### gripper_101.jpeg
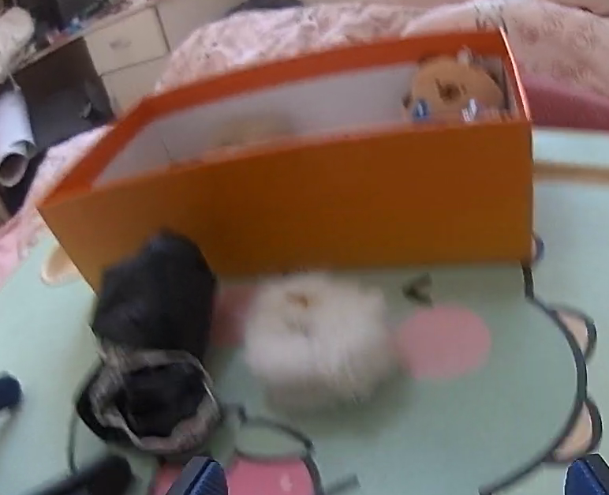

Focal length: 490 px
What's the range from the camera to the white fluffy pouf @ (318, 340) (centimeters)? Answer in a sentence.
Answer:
The white fluffy pouf @ (318, 340) sits about 15.7cm away.
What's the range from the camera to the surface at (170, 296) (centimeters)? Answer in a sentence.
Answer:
It's 17.2cm away.
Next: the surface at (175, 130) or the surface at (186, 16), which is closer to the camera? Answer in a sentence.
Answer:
The surface at (175, 130) is nearer the lens.
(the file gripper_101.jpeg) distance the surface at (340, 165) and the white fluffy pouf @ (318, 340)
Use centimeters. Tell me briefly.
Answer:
About 6.5cm apart.
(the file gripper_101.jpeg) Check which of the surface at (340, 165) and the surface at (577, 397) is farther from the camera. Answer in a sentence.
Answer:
The surface at (340, 165) sits farther back.
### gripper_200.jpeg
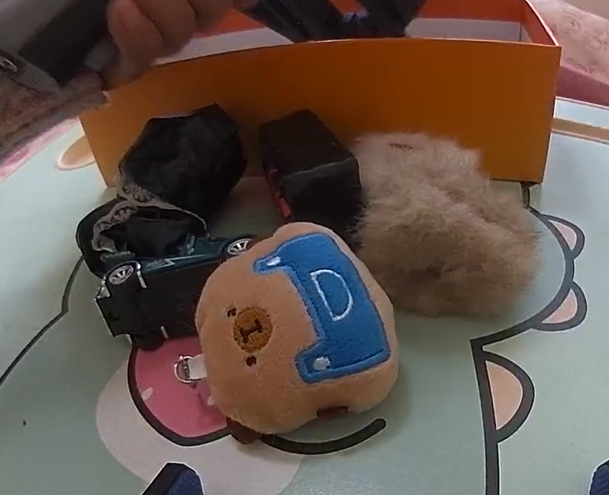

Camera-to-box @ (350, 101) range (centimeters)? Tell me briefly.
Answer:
19.9cm from the camera.
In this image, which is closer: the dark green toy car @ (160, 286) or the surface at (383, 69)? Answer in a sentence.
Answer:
I'd say the dark green toy car @ (160, 286).
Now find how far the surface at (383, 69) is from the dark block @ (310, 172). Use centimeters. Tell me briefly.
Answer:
Around 6.1cm.
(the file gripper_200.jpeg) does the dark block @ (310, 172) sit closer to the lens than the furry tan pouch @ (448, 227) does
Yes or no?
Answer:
no
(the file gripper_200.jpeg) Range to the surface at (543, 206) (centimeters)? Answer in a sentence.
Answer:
The depth is 19.7cm.
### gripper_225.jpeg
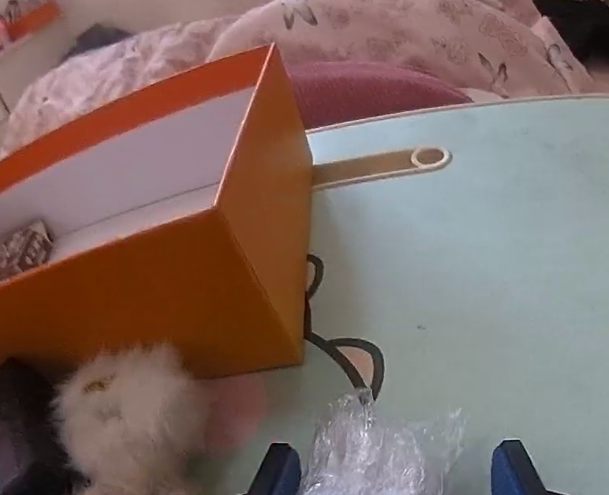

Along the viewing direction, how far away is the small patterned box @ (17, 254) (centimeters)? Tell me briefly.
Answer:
Close to 26.3cm.
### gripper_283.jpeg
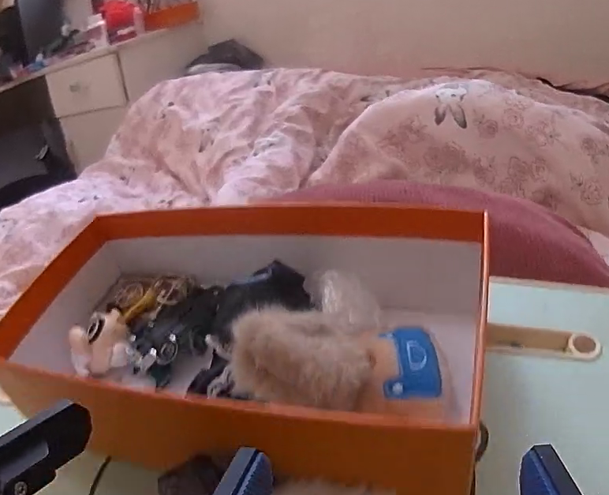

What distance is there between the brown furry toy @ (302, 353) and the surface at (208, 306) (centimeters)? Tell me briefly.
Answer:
Estimated: 10.8cm.
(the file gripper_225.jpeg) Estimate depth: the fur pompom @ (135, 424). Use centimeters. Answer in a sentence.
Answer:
It's 13.7cm away.
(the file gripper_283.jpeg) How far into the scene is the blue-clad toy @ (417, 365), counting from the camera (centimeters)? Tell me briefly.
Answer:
Somewhere near 19.2cm.
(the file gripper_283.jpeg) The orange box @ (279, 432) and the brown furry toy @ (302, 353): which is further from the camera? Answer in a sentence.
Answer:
The brown furry toy is farther.
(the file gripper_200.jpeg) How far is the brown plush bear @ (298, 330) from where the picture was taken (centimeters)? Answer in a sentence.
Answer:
The camera is 11.3cm from the brown plush bear @ (298, 330).
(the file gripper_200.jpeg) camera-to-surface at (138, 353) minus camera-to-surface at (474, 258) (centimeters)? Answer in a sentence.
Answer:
It's 3.3cm deeper.
